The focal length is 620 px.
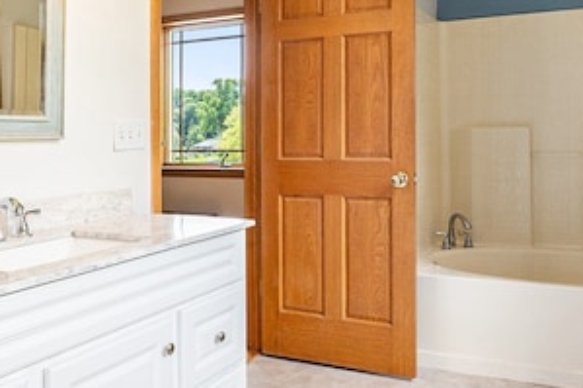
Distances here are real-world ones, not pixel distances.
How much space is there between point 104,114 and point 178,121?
3231 millimetres

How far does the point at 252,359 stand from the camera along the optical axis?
321cm

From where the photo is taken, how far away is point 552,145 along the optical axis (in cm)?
360

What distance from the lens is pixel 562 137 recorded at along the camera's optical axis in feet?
11.7

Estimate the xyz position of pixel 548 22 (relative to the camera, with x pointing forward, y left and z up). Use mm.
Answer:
(3547, -1520, 1013)

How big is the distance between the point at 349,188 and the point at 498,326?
3.08 feet

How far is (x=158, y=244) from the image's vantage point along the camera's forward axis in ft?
5.70

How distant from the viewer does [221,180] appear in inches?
198

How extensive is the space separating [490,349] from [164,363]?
1.75 meters

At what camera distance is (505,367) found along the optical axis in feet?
9.58

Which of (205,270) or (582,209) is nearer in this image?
(205,270)

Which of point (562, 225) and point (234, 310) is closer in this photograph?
point (234, 310)

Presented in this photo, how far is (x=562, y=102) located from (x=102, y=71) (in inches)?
103

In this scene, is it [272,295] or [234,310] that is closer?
[234,310]

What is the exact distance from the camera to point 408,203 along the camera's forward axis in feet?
9.33

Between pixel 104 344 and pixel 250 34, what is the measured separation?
79.5 inches

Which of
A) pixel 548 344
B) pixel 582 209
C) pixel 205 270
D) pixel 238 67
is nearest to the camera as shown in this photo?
pixel 205 270

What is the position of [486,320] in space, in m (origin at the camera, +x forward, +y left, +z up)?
(2.96, -0.92, -0.59)

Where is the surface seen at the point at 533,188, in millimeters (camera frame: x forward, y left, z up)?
(3669, -1440, 40)

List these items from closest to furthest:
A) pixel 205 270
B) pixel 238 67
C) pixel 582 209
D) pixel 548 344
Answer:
pixel 205 270 < pixel 548 344 < pixel 582 209 < pixel 238 67

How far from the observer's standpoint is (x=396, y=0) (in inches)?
109

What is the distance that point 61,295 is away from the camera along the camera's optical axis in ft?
4.81

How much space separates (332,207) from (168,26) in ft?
9.70
